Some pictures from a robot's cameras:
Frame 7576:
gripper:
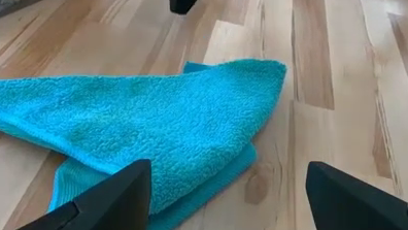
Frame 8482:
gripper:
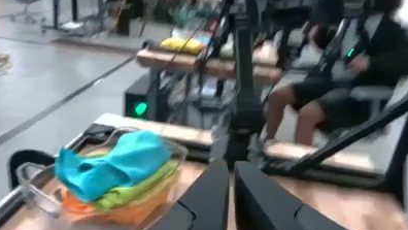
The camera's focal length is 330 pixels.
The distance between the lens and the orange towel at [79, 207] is 21 inches.
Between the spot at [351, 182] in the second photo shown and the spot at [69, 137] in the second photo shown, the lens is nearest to the spot at [351, 182] in the second photo shown.
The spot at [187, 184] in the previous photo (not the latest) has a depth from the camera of 8 inches.
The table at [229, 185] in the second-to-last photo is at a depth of 10 inches.
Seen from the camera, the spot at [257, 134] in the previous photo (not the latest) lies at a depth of 11 inches.
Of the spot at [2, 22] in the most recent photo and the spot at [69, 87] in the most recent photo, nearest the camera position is the spot at [69, 87] in the most recent photo.
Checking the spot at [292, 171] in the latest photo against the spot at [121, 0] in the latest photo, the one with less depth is the spot at [292, 171] in the latest photo.
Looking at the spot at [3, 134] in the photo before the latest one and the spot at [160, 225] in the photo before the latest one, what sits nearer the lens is the spot at [160, 225] in the photo before the latest one.
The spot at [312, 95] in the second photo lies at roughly 76 inches from the camera.
